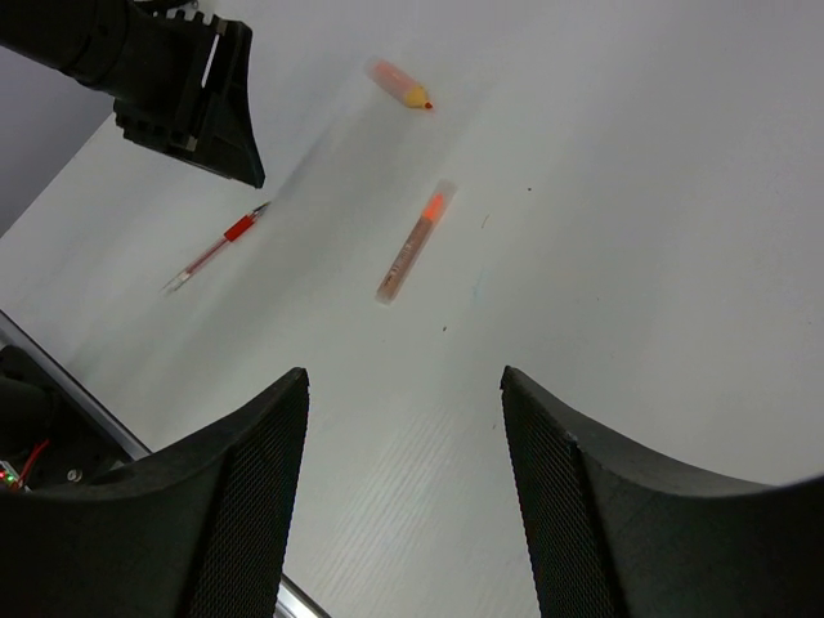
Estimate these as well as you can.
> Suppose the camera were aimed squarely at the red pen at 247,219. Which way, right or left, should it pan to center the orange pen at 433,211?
right
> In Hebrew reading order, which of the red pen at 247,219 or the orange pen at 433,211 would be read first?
the orange pen
